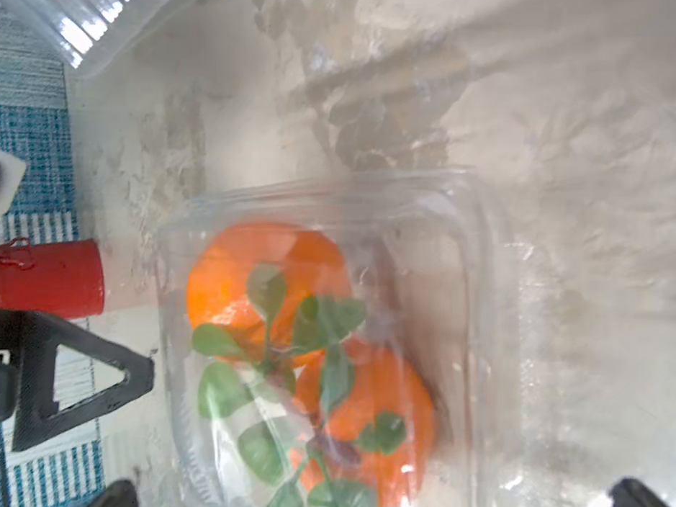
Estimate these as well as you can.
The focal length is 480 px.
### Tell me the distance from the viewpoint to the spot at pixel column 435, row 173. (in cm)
18.5

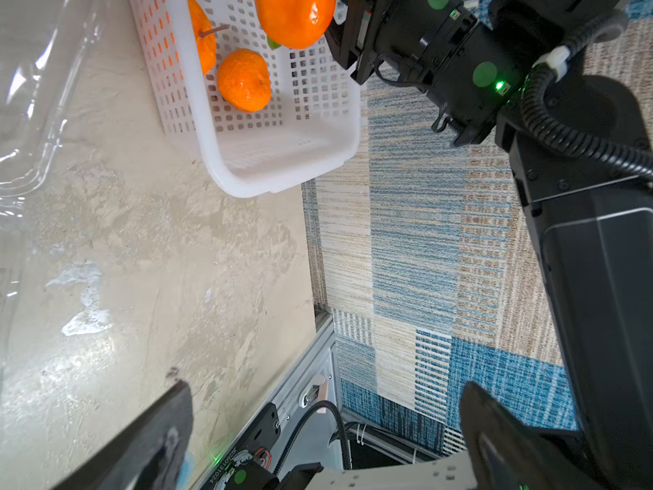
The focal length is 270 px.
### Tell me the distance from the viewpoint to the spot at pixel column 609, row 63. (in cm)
27.0

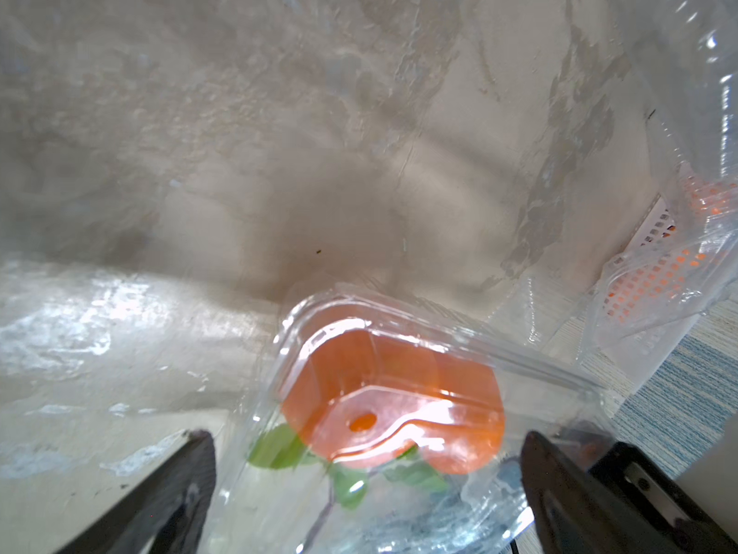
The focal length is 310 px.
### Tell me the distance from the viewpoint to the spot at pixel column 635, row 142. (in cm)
29.1

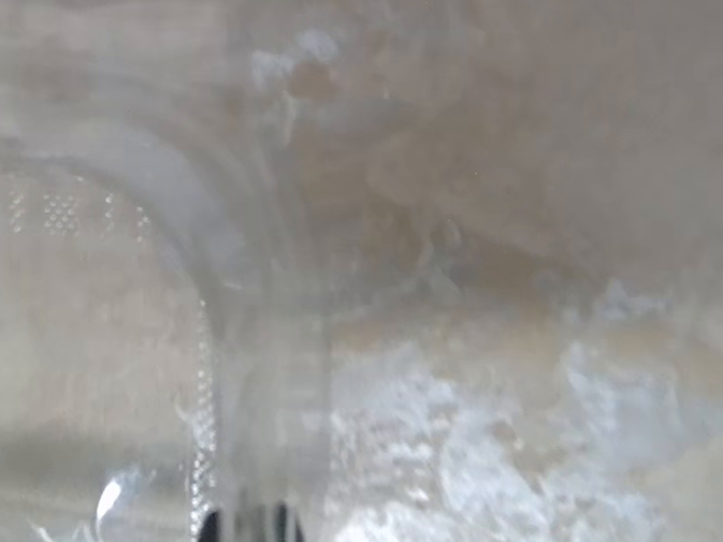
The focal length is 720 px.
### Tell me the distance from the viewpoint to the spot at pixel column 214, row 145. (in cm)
13.2

